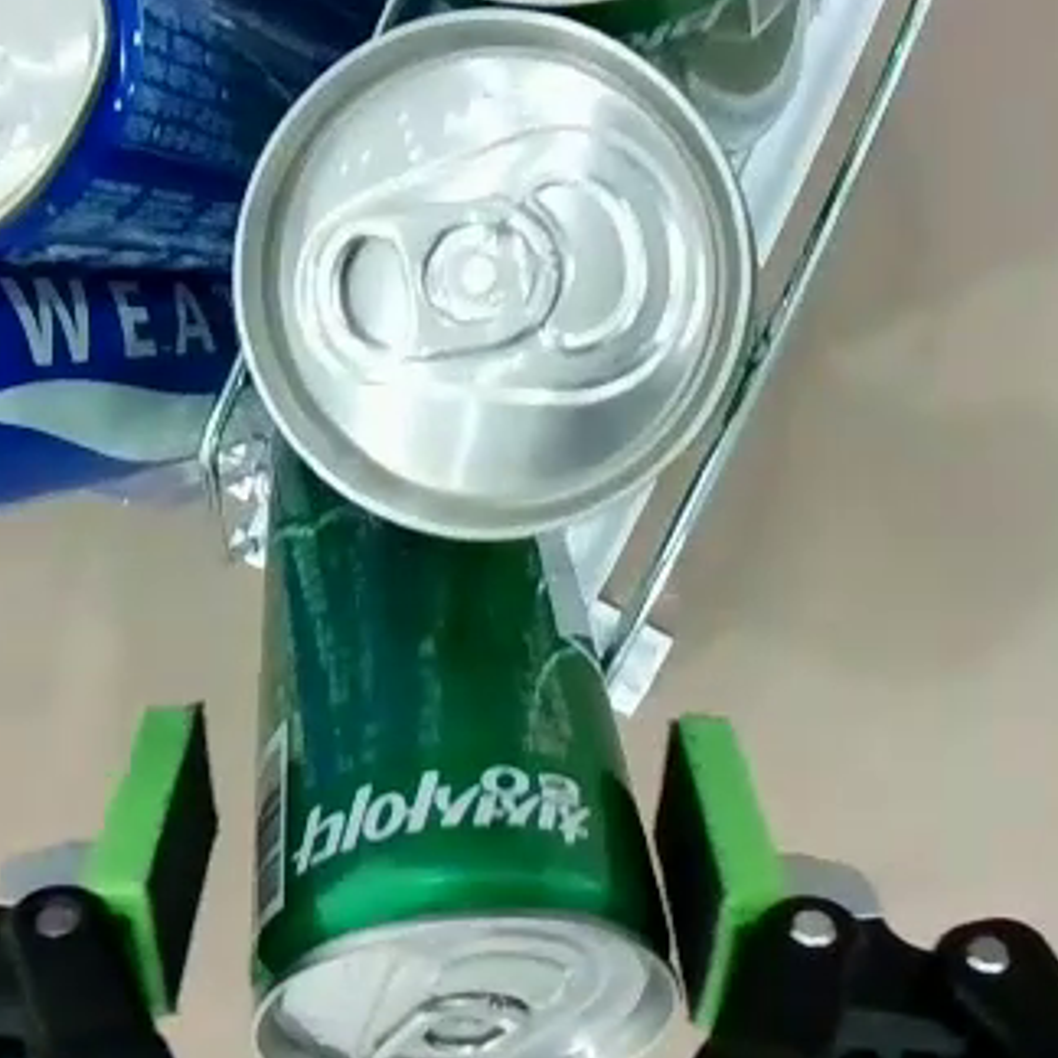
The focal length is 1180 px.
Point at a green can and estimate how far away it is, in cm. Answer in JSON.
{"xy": [465, 942], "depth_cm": 10.9}
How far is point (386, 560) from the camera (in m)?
0.15
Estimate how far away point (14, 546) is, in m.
0.30
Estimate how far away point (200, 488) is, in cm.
28.0
